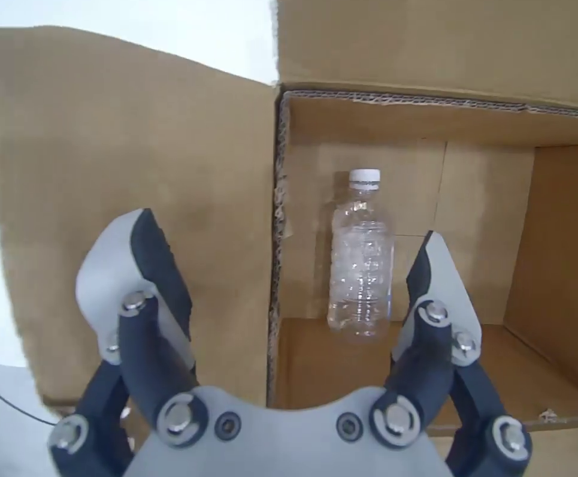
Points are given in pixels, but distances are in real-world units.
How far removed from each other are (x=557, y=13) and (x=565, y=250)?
25.8 centimetres

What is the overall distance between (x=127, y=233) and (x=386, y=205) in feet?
0.949

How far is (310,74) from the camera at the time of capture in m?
0.152

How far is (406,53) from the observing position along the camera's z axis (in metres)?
0.138

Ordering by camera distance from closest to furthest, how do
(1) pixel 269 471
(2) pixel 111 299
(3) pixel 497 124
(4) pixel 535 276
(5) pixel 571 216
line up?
(1) pixel 269 471 → (2) pixel 111 299 → (3) pixel 497 124 → (5) pixel 571 216 → (4) pixel 535 276

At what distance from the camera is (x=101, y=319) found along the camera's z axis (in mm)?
89

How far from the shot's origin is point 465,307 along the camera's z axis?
9.3 cm

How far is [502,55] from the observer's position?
0.135 m

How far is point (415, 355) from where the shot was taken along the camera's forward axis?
78 millimetres

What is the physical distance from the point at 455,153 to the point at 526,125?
0.382 ft

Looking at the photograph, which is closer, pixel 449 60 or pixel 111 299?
pixel 111 299

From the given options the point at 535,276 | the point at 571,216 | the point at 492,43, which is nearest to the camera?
the point at 492,43

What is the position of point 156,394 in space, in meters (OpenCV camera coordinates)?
(-0.031, 0.037, 0.068)

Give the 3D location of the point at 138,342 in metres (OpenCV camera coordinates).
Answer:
(-0.040, 0.028, 0.077)

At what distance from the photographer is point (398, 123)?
0.220 metres

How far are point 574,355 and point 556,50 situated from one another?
0.283 m

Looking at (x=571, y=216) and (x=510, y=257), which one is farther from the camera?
(x=510, y=257)

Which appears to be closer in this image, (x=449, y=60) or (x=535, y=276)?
(x=449, y=60)

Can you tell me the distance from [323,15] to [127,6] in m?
0.286

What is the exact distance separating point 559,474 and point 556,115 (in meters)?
0.269

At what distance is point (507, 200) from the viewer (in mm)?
328

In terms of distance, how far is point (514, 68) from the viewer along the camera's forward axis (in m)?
0.140

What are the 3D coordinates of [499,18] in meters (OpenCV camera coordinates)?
(0.097, -0.101, 0.119)
